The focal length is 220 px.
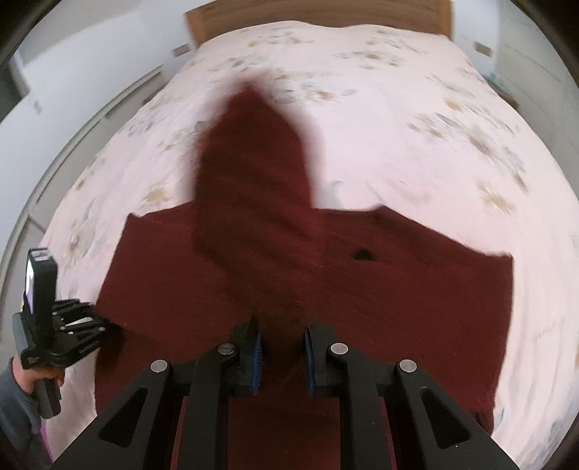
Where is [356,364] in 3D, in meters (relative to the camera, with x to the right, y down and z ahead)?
(0.025, 0.041, 0.068)

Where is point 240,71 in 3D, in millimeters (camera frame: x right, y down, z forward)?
(-177, -680, 653)

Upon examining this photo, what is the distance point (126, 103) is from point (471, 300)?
215.5 cm

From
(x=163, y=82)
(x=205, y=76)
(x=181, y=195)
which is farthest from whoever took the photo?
(x=163, y=82)

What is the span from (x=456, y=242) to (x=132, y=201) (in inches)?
20.79

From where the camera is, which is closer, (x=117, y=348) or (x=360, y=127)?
(x=117, y=348)

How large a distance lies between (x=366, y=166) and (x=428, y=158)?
0.115 meters

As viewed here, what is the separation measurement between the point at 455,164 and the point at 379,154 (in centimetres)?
13.9

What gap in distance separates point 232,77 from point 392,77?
0.556 metres

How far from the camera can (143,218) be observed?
29.8 cm

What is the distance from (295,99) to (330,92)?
0.090 metres

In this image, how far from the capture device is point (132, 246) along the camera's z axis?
0.278 metres

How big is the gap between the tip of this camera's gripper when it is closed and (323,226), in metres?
0.136

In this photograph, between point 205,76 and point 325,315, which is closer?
point 325,315

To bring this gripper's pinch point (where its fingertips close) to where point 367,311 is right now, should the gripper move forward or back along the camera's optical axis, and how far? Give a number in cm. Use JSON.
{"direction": "forward", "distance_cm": 6.2}

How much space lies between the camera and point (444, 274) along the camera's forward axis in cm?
18.8

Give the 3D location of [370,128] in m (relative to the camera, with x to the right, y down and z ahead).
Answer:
(0.151, -0.213, 0.339)

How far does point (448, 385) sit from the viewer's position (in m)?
0.137

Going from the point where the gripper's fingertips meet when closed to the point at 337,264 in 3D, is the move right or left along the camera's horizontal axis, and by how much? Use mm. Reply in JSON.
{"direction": "right", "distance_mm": 50}

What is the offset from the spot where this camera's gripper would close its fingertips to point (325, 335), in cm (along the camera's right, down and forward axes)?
(1.6, 0.1, -3.9)

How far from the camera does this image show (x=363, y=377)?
0.062 m

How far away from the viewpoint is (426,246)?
20.6 cm

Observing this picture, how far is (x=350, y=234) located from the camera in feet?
0.768

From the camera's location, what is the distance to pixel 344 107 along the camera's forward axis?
39.0 centimetres

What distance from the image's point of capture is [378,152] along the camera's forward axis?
30.3 centimetres

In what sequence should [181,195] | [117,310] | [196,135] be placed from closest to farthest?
[117,310]
[181,195]
[196,135]

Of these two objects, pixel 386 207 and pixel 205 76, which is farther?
pixel 205 76
